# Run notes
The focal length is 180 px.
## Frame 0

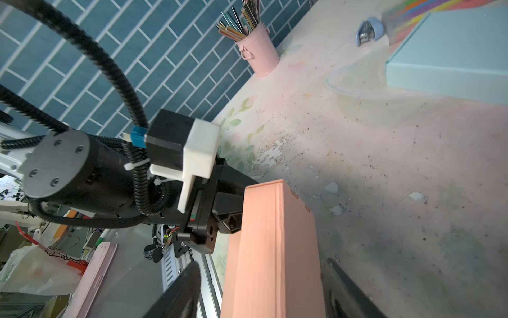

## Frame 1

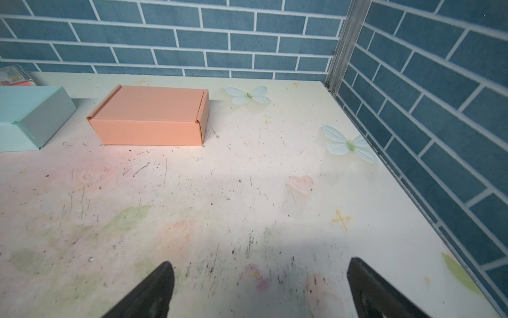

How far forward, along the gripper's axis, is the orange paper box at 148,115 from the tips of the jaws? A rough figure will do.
About 21 centimeters, forward only.
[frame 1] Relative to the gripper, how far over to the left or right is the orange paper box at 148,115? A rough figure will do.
16 centimeters left or so.
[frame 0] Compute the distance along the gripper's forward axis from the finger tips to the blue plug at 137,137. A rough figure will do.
About 7 centimeters along the axis.
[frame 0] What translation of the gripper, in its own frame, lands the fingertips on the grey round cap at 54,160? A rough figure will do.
16 centimeters left, 3 centimeters up and 7 centimeters forward in the hand's frame.
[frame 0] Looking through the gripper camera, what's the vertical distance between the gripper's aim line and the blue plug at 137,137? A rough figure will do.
5 centimeters up relative to the gripper axis.
